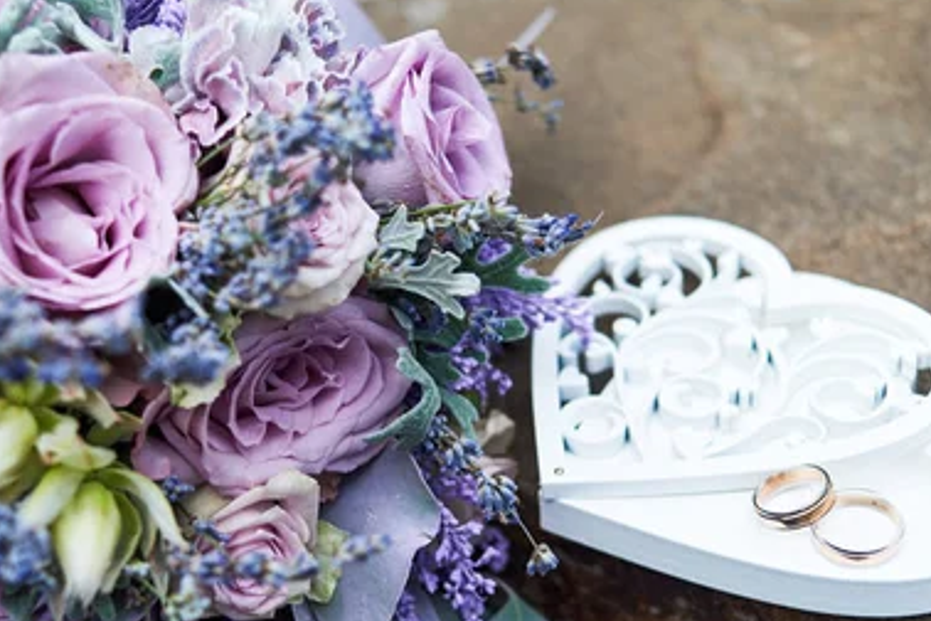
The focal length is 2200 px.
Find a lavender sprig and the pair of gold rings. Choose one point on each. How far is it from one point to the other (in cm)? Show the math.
Lavender sprig: pixel (259, 227), depth: about 43.7 cm
Pair of gold rings: pixel (821, 511), depth: about 49.3 cm
Gap across the image: about 13.6 cm
Depth gap = 49.3 - 43.7 = 5.6 cm
Total distance = sqrt(gap across the image^2 + depth gap^2) = sqrt(13.6^2 + 5.6^2) = 14.7 cm
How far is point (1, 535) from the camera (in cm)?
42.0
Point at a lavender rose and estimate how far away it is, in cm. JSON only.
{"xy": [57, 186], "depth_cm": 44.0}
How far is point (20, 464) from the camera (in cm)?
42.9
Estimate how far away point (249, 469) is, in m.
0.457
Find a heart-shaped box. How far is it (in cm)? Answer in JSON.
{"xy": [754, 415], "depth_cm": 52.5}
